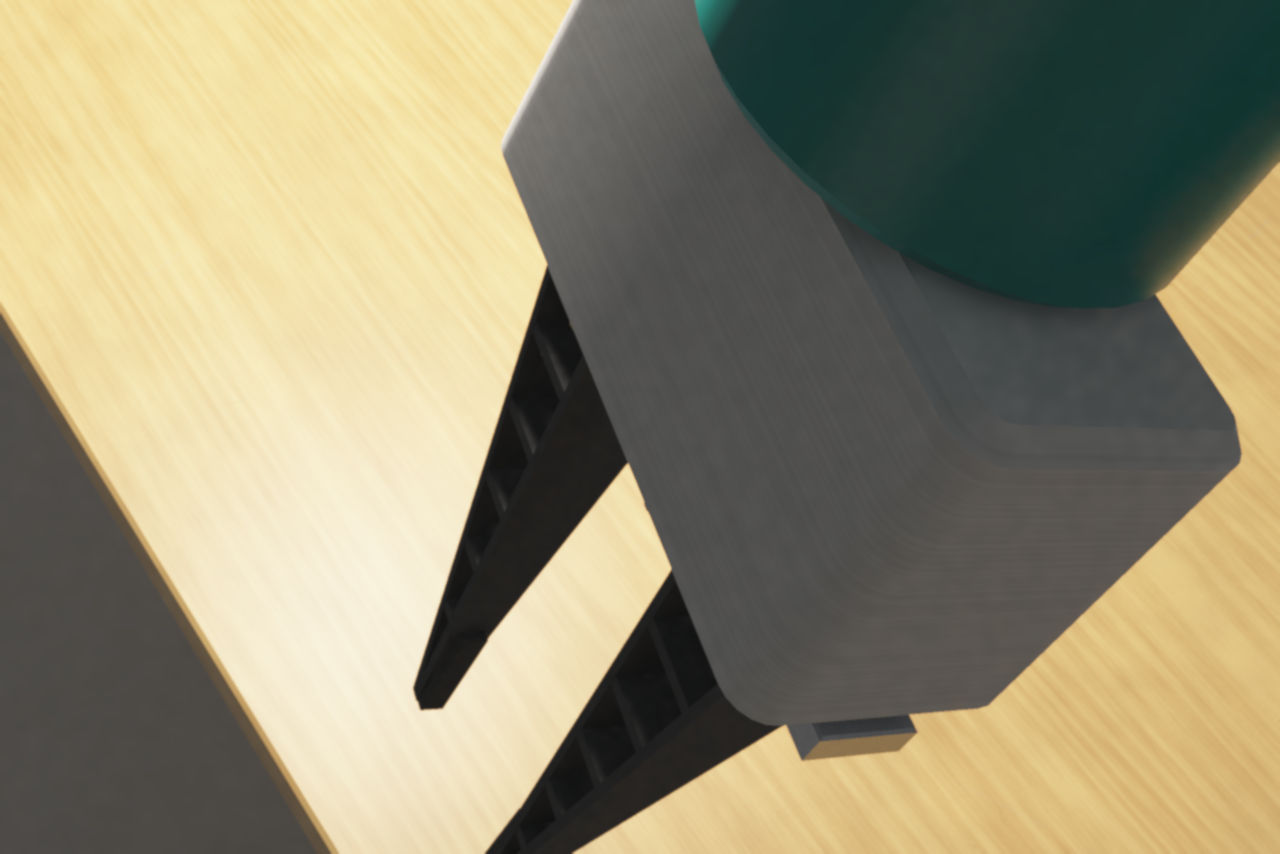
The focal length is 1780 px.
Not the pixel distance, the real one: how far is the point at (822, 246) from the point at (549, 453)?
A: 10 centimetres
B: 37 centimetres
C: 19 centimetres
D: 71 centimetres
A
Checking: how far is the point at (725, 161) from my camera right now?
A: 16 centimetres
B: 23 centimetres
B
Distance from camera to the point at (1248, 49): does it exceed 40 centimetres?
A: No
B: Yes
A
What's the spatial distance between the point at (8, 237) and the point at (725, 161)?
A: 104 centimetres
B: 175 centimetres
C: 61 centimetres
C
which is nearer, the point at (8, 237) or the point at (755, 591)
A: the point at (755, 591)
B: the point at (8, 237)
A
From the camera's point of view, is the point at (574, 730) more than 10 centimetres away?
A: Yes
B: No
A
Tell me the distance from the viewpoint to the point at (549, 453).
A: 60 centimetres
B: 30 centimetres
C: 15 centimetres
B
